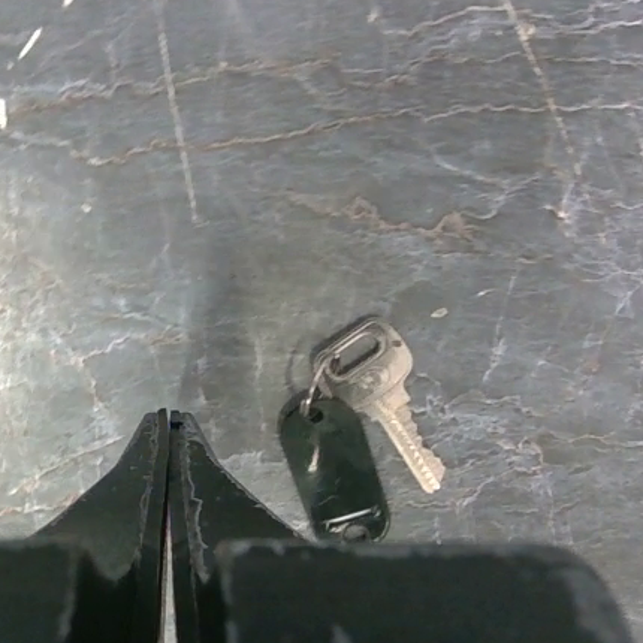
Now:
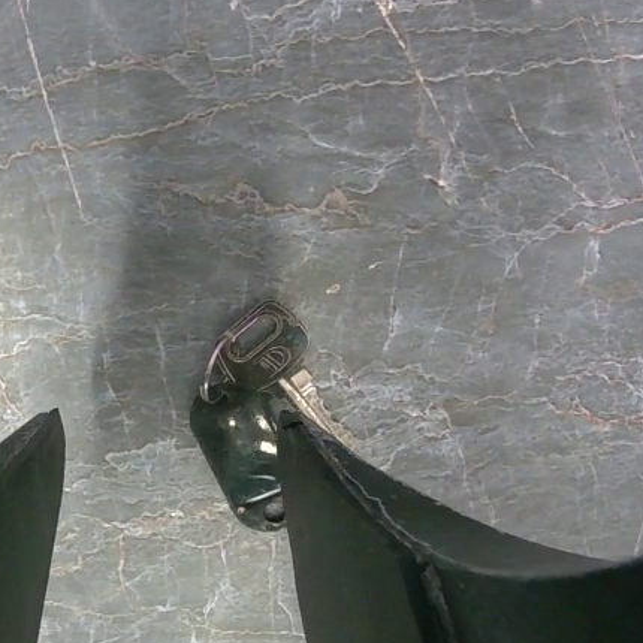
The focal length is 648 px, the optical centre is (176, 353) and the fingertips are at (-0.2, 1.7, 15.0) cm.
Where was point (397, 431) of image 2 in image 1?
[487, 463]
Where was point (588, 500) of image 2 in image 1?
out of view
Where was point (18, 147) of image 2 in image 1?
[138, 142]
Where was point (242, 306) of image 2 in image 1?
[345, 323]
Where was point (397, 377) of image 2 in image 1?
[493, 408]
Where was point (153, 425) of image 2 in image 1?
[240, 436]
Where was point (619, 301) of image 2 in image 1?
out of view
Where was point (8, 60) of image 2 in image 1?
[137, 54]
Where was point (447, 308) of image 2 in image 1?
[553, 342]
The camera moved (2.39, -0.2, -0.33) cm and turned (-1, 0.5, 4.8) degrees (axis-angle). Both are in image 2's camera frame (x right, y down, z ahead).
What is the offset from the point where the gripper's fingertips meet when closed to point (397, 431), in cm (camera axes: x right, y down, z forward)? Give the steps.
In image 1: (487, 463)
Lens distortion: small
Corrected for the turn = (487, 463) rotated by (1, -0.5, -4.8) degrees = (487, 425)
Parallax in x = 487 - 397 = 90 px
Pixels from centre = 487 - 176 = 311 px
Depth = (focal length × move right - pixels from centre × move ahead) / parallax = (648 × 2.39 - 311 × (-0.33)) / 90 = (1548.72 - (-102.63)) / 90 = 1651.35 / 90 = 18.3 cm
Right of the camera = (x - centre x) × depth / focal length = (397 - 176) × 18.3 / 648 = 6.2 cm
Down from the camera = (y - centre y) × depth / focal length = (431 - 353) × 18.3 / 648 = 2.2 cm
Offset = (right, down, depth) - fingertips = (6.2, 2.2, 18.3) - (-0.2, 1.7, 15.0) = (6.4, 0.5, 3.3) cm
Between the fingers? no
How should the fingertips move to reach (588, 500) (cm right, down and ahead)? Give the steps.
In image 1: out of view, so can't triangulate
Estimated depth ≈ 18.8 cm
Right of the camera ≈ 12.1 cm
Down from the camera ≈ 4.3 cm
Offset = (right, down, depth) - fingertips = (12.1, 4.3, 18.8) - (-0.2, 1.7, 15.0) = (12.3, 2.6, 3.8) cm
Between the fingers? no
